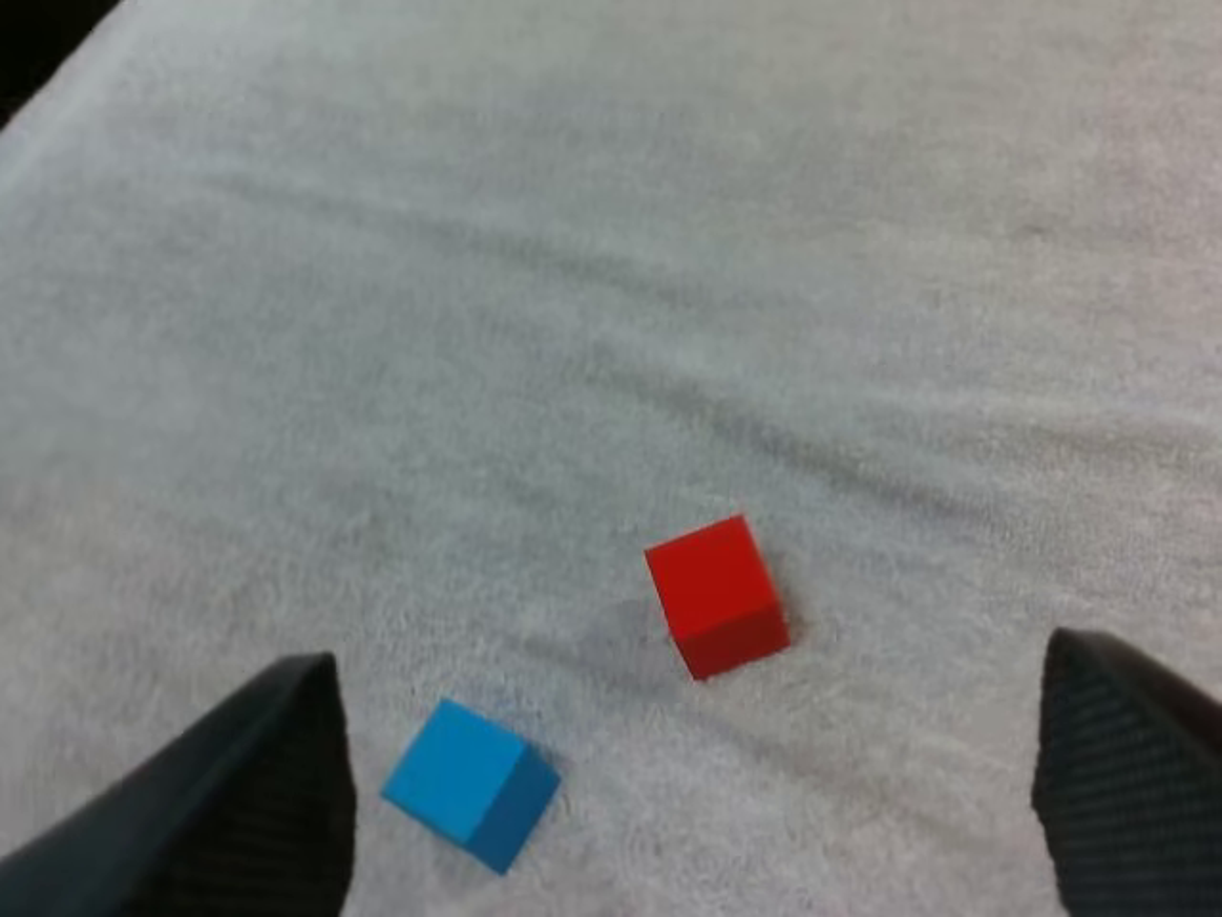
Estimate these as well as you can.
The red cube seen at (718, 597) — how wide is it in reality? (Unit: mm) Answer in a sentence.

The real-world width of the red cube seen at (718, 597) is close to 39 millimeters.

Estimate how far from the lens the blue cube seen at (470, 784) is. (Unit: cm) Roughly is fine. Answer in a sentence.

The z-distance from the camera to the blue cube seen at (470, 784) is 38 centimeters.

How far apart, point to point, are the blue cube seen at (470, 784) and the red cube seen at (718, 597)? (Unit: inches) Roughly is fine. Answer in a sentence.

Going straight from the blue cube seen at (470, 784) to the red cube seen at (718, 597) covers 4 inches.

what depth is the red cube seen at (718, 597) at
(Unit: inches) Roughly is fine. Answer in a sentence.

The range from the camera to the red cube seen at (718, 597) is 16 inches.

